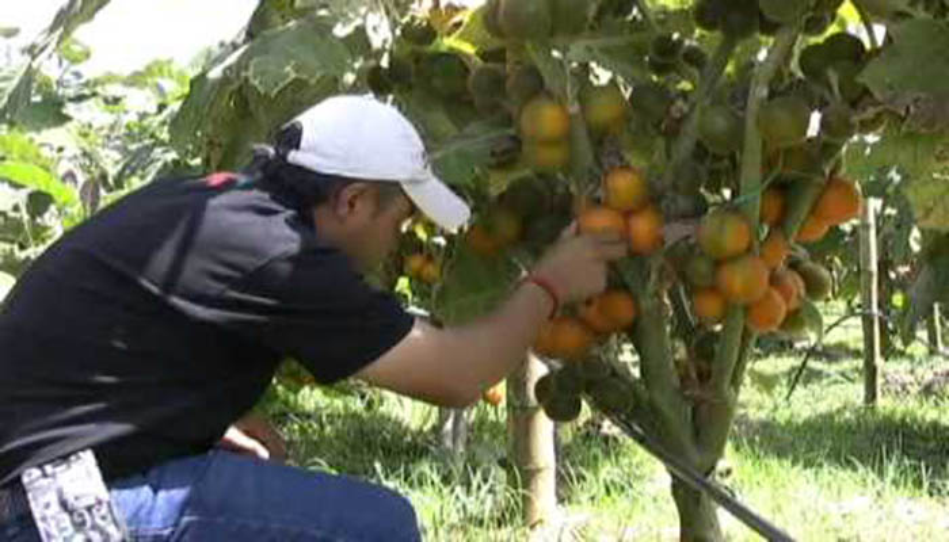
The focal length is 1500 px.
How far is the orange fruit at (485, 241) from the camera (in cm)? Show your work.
Edge pixels: (470, 227), (495, 254)
Actual size ≈ 6.3 cm
Size in pixels = √((495 - 470)² + (254 - 227)²) = 37 px
Distance = focal length × actual size / size in pixels = 1500 × 6.3 / 37 = 255.4 cm
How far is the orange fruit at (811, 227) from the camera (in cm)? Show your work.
Edge pixels: (819, 216), (800, 242)
Actual size ≈ 5.4 cm
Size in pixels = √((819 - 800)² + (242 - 216)²) = 32 px
Distance = focal length × actual size / size in pixels = 1500 × 5.4 / 32 = 253.1 cm
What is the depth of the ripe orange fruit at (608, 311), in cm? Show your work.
Edge pixels: (579, 311), (637, 311)
Actual size ≈ 9.1 cm
Size in pixels = 637 - 579 = 58 px
Distance = focal length × actual size / size in pixels = 1500 × 9.1 / 58 = 235.3 cm
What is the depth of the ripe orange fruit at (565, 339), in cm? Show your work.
Edge pixels: (535, 341), (595, 341)
Actual size ≈ 9.6 cm
Size in pixels = 595 - 535 = 60 px
Distance = focal length × actual size / size in pixels = 1500 × 9.6 / 60 = 240.0 cm
